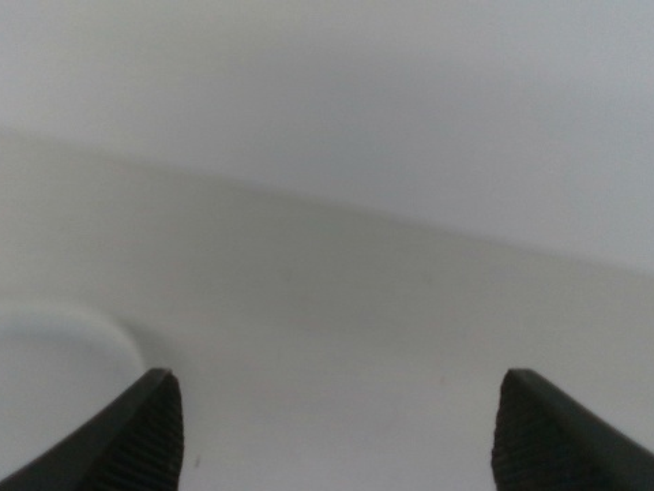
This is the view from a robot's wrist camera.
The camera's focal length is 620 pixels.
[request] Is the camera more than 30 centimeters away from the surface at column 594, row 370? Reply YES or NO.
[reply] YES
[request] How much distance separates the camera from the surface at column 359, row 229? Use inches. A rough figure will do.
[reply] About 24 inches
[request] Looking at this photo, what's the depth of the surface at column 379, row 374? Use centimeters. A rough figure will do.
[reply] About 47 centimeters
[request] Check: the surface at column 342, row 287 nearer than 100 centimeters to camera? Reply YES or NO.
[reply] YES
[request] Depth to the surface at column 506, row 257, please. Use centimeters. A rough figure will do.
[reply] About 61 centimeters
